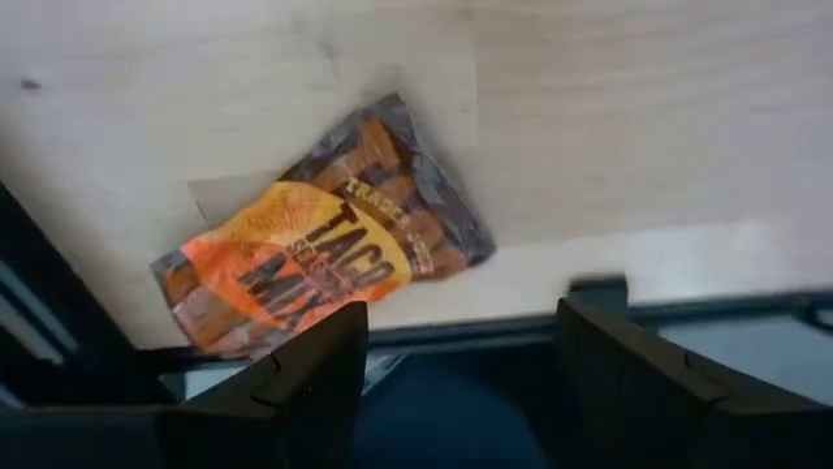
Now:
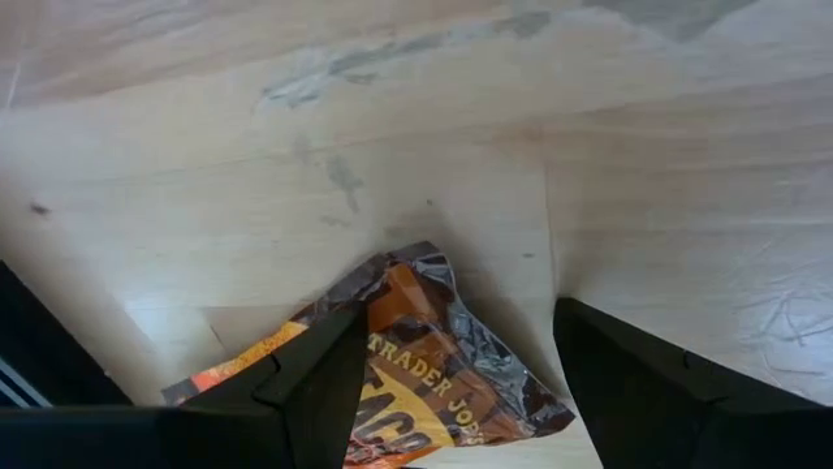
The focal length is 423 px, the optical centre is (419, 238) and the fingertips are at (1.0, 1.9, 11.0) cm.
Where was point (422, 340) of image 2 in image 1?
[389, 182]
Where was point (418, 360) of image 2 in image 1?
[385, 199]
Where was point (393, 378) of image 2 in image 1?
[367, 214]
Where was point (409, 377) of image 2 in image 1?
[378, 212]
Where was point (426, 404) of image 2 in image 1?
[391, 236]
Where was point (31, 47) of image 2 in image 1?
out of view
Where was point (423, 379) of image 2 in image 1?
[389, 215]
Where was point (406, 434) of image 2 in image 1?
[375, 264]
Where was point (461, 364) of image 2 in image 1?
[417, 203]
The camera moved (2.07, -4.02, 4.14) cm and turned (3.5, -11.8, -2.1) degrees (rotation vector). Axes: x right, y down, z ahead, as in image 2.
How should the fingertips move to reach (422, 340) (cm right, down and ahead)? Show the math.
Same point in image 1: (389, 182)
Lens distortion: small
Without the rotation = (389, 182) rotated by (-3.5, 11.8, 2.1) degrees = (478, 208)
Shift in y = 208 − 340 = -132 px
Pixels from centre = 208 − 238 = -30 px
Depth = (focal length × move down − pixels from centre × move ahead) / shift = (423 × (-4.02) − (-30) × 4.14) / (-132) = (-1700.46 − (-124.2)) / (-132) = -1576.26 / (-132) = 11.9 cm
Right of the camera = (x − centre x) × depth / focal length = (422 − 419) × 11.9 / 423 = 0.1 cm
Down from the camera = (y − centre y) × depth / focal length = (340 − 238) × 11.9 / 423 = 2.9 cm
Offset = (right, down, depth) − fingertips = (0.1, 2.9, 11.9) − (1.0, 1.9, 11.0) = (-0.9, 1.0, 0.9) cm
Is that point where the fingertips would close? maybe
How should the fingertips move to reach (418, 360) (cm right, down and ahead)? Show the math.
Same point in image 1: (385, 199)
Lens distortion: small
Without the rotation = (385, 199) rotated by (-3.5, 11.8, 2.1) degrees = (473, 225)
Shift in y = 225 − 360 = -135 px
Pixels from centre = 225 − 238 = -13 px
Depth = (focal length × move down − pixels from centre × move ahead) / shift = (423 × (-4.02) − (-13) × 4.14) / (-135) = (-1700.46 − (-53.82)) / (-135) = -1646.64 / (-135) = 12.2 cm
Right of the camera = (x − centre x) × depth / focal length = (418 − 419) × 12.2 / 423 = 0.0 cm
Down from the camera = (y − centre y) × depth / focal length = (360 − 238) × 12.2 / 423 = 3.5 cm
Offset = (right, down, depth) − fingertips = (0.0, 3.5, 12.2) − (1.0, 1.9, 11.0) = (-1.0, 1.6, 1.2) cm
Is that point where the fingertips would close? no
